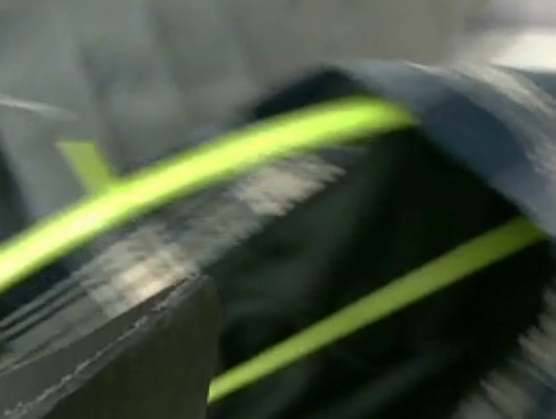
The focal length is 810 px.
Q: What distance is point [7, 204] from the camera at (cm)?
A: Roughly 55.7 cm.
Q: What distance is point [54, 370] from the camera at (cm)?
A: Roughly 10.9 cm.
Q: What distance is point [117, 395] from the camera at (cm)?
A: Roughly 11.0 cm.
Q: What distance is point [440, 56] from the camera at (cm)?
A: Roughly 79.5 cm.
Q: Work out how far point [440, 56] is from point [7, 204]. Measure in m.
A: Roughly 0.435 m.
